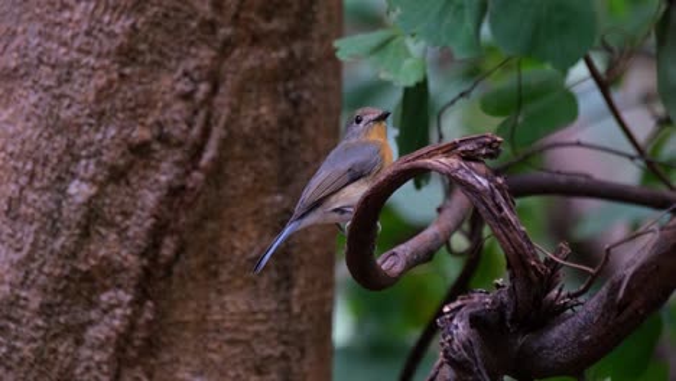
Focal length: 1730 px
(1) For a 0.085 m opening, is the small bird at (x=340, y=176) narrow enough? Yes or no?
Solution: Yes.
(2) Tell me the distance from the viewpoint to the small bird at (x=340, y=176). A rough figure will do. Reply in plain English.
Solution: I'd estimate 1.2 m.
